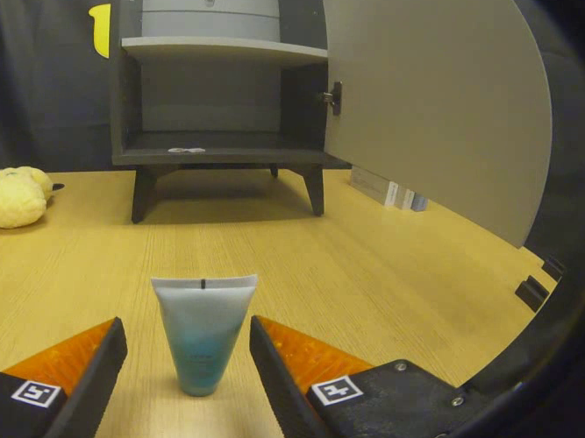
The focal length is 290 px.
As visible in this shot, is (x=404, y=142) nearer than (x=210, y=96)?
Yes

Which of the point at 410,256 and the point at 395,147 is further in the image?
the point at 410,256

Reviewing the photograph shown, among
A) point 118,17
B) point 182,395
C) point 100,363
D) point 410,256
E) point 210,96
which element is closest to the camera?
point 100,363

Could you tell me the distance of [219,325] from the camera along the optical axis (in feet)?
0.42

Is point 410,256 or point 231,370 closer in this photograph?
point 231,370

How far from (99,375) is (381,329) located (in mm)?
277

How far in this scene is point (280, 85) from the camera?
62.0cm

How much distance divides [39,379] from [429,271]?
1.532ft

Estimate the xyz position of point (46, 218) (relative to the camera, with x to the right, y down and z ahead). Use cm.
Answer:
(-40.9, 0.6, 35.7)

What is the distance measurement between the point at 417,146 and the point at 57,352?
1.217 feet

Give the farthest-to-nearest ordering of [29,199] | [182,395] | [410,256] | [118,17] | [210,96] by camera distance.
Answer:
[210,96]
[410,256]
[29,199]
[118,17]
[182,395]

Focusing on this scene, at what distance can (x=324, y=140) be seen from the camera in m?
0.48

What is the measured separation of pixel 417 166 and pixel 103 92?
2.859ft

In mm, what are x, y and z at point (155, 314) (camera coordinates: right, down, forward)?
(-128, 112, 248)

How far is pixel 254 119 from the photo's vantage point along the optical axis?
64.2 centimetres

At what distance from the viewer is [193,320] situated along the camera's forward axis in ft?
0.40

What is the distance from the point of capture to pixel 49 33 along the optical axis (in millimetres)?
468

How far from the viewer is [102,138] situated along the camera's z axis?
705 mm

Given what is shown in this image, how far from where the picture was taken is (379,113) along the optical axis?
35.1 cm

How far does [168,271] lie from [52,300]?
146 millimetres

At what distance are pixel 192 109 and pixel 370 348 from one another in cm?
61.5

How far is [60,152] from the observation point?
2.112 feet

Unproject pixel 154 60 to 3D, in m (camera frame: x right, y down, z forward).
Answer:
(-0.239, -0.355, 0.429)
